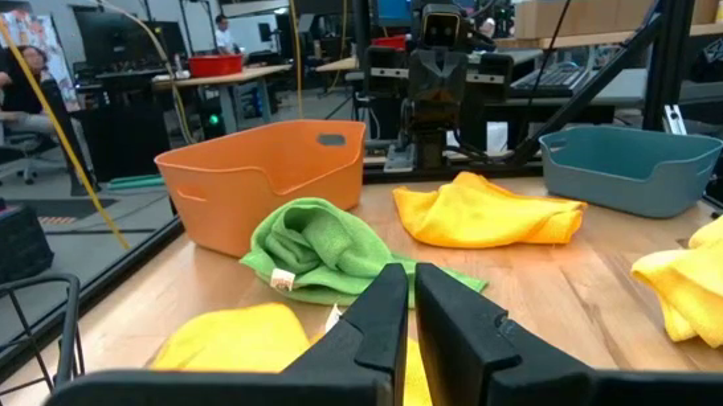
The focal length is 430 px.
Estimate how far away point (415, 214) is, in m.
0.565
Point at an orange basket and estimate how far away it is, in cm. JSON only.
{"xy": [242, 172], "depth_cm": 46.7}
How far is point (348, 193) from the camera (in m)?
0.634
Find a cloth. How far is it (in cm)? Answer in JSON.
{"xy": [313, 242], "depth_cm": 44.6}
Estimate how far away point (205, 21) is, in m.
5.104
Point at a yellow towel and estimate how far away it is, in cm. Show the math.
Position in the image: (469, 216)
Edge pixels: (397, 210), (583, 210)
Span in pixels = 583 - 397 = 186 px
True span: about 23.0 cm
Distance from the camera = focal length * true span / span in pixels = 430 * 23.0 / 186 = 53.2 cm
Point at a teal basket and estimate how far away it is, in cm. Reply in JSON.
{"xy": [593, 158], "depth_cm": 68.6}
